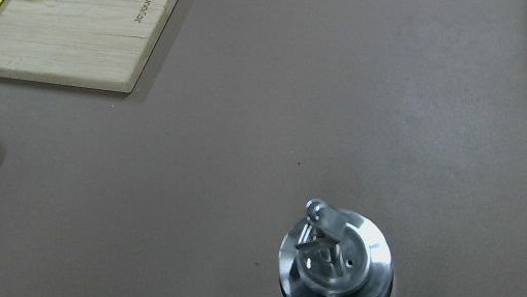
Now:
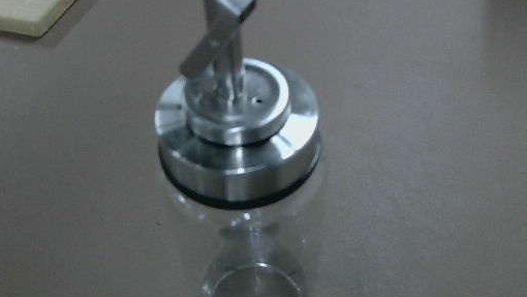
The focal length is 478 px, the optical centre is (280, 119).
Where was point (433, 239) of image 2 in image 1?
[484, 264]
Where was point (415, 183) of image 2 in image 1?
[467, 213]
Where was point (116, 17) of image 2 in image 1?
[189, 64]
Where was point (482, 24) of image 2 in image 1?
[524, 38]
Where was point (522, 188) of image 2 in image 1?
out of view
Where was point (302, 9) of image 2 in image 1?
[353, 39]
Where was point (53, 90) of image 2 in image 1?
[151, 145]
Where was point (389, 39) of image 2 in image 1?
[436, 64]
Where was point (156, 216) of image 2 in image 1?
[254, 257]
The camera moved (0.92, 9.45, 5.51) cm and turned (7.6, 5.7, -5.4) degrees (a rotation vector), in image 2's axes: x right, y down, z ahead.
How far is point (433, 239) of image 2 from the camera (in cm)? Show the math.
In image 1: (484, 264)
Lens distortion: small
Corrected for the turn = (484, 264) rotated by (-7.6, -5.7, 5.4) degrees = (421, 347)
Shift in y = 347 − 239 = 108 px
Pixels from centre = 347 − 119 = 228 px
Depth = (focal length × move down − pixels from centre × move ahead) ÷ shift = (478 × 9.45 − 228 × 5.51) ÷ 108 = (4517.1 − 1256.28) ÷ 108 = 3260.82 ÷ 108 = 30.2 cm
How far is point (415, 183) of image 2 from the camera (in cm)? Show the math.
In image 1: (467, 213)
Lens distortion: small
Corrected for the turn = (467, 213) rotated by (-7.6, -5.7, 5.4) degrees = (407, 292)
Shift in y = 292 − 183 = 109 px
Pixels from centre = 292 − 119 = 173 px
Depth = (focal length × move down − pixels from centre × move ahead) ÷ shift = (478 × 9.45 − 173 × 5.51) ÷ 109 = (4517.1 − 953.23) ÷ 109 = 3563.87 ÷ 109 = 32.7 cm
